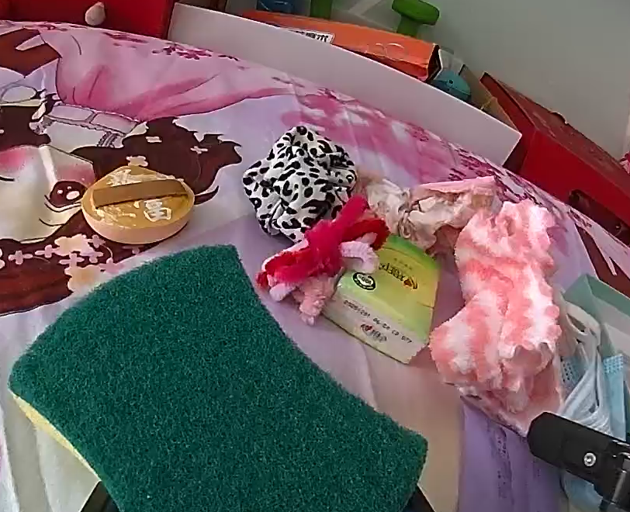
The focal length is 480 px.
Estimate the camera's range to the spot at x=600, y=393. (in inches) 6.8 in.
Estimate the camera's range to the spot at x=494, y=358. (in inches) 7.0 in.
Estimate the camera's range to the spot at x=559, y=510. (in inches) 6.6 in.
Estimate the camera's range to the spot at x=237, y=172. (in inches) 11.0 in.
